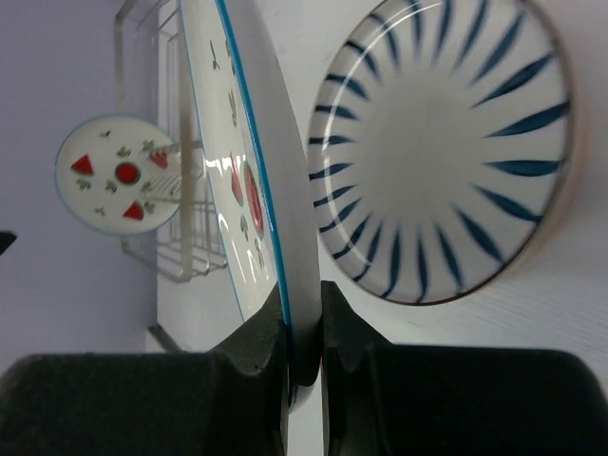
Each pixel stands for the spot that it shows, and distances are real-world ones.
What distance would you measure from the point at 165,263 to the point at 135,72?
42.2cm

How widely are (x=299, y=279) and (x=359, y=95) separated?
0.21 metres

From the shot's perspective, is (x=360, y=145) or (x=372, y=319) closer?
(x=360, y=145)

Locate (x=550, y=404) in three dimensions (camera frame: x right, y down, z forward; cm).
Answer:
(2.0, 1.5, 3.1)

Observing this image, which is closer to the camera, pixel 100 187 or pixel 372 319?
pixel 372 319

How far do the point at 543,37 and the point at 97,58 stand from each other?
0.85 m

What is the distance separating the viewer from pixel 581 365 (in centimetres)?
3.4

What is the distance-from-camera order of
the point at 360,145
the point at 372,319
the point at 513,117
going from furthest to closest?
the point at 372,319 > the point at 360,145 > the point at 513,117

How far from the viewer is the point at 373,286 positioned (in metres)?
0.27

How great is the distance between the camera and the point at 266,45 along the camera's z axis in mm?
103

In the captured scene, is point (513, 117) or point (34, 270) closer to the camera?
point (513, 117)

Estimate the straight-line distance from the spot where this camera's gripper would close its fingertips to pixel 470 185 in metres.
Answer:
0.12

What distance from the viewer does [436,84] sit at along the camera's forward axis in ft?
0.75

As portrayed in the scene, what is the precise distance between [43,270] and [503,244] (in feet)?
2.93

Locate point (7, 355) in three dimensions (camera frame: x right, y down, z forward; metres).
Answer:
(-0.632, 0.263, 0.775)

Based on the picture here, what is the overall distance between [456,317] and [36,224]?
0.83 meters

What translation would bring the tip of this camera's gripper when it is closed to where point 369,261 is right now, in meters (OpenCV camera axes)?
(0.047, 0.000, 0.129)

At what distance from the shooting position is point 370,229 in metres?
0.28

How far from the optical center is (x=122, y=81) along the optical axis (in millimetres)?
783

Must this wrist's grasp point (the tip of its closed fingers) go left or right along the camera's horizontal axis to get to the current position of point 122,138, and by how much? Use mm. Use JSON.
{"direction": "left", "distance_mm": 307}

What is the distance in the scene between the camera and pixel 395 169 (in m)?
0.26

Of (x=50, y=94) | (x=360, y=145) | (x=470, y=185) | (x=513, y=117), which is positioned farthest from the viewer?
(x=50, y=94)

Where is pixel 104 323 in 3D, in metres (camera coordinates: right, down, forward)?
(-0.488, 0.222, 0.884)

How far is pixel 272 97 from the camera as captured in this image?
10.1cm

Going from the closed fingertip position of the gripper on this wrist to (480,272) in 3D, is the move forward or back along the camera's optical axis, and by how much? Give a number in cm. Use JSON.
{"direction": "forward", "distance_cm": 5.5}

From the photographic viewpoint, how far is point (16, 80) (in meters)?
0.70

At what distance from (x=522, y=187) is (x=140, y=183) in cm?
60.3
